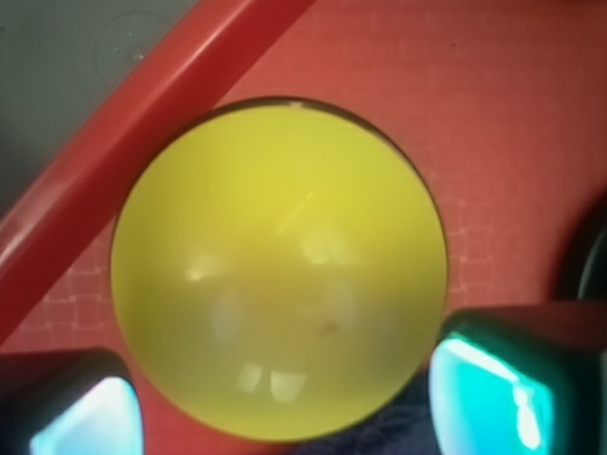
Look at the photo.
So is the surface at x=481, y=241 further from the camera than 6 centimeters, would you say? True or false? true
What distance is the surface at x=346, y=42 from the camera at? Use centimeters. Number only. 11.4
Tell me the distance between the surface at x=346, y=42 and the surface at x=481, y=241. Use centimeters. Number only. 6.9
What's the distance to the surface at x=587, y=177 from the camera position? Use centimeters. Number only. 11.7
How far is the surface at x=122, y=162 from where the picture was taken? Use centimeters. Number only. 10.3
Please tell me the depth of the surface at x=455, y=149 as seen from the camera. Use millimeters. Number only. 115
